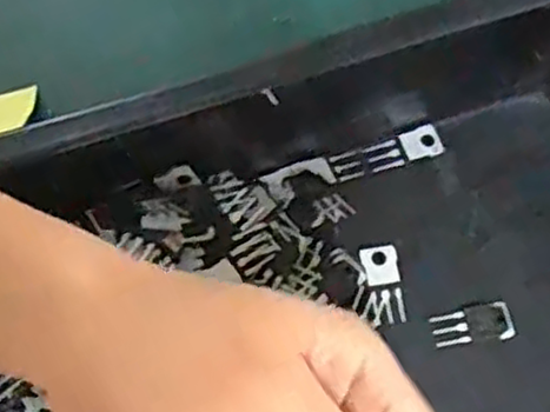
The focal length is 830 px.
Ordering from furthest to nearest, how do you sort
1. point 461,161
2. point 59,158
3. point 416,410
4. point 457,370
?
point 461,161, point 457,370, point 59,158, point 416,410

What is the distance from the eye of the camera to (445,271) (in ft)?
1.207

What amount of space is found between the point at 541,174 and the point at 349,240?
0.318 feet

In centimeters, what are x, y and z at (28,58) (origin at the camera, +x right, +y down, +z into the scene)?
(-13.5, -8.1, 45.1)

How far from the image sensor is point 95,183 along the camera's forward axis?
0.333m

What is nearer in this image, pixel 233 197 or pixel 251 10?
pixel 233 197

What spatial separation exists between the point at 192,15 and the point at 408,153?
0.509 ft

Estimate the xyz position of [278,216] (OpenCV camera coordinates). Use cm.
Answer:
(0.2, 0.4, 35.8)

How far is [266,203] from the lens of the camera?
0.358 m

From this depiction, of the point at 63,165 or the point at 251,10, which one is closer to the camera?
the point at 63,165

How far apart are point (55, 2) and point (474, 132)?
0.235 metres

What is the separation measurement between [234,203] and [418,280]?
0.088 m

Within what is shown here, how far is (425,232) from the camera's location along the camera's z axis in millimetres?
374

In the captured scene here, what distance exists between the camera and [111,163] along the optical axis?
330 mm

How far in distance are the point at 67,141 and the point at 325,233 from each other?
4.63 inches

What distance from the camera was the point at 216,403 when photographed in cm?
20.4

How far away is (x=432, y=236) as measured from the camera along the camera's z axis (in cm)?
37.4

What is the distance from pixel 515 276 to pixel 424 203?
0.166ft

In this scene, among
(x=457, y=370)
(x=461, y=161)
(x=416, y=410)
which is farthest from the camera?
(x=461, y=161)

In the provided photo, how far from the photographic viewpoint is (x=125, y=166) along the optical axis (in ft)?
1.098

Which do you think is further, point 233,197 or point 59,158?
point 233,197

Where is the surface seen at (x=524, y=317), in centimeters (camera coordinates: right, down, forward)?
(10.7, 4.8, 36.0)

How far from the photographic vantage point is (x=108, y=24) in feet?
1.485
